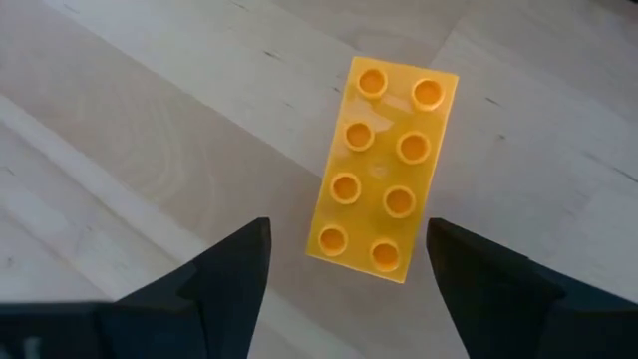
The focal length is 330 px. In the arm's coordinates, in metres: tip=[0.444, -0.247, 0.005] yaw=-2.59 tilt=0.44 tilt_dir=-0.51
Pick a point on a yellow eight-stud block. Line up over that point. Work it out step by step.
Yellow eight-stud block: at (384, 171)
Where the gripper would land: (347, 233)
Offset right in the picture ≈ 0.013 m
Offset up in the picture ≈ 0.020 m
Picture right, in the arm's axes = (cos(yaw), sin(yaw)) = (cos(-2.59), sin(-2.59)) = (-0.852, -0.524)
Picture up, in the arm's axes = (-sin(yaw), cos(yaw)) = (0.524, -0.852)
Move = offset right * picture right + offset up * picture up = 0.013 * (-0.852, -0.524) + 0.020 * (0.524, -0.852) = (-0.001, -0.024) m
New position = tip + move = (0.444, -0.247) + (-0.001, -0.024) = (0.443, -0.271) m
Distance to move = sqrt((-0.001)^2 + (-0.024)^2) = 0.024 m
Already lined up (within 0.02 m)? 0.024 >= 0.02, so no
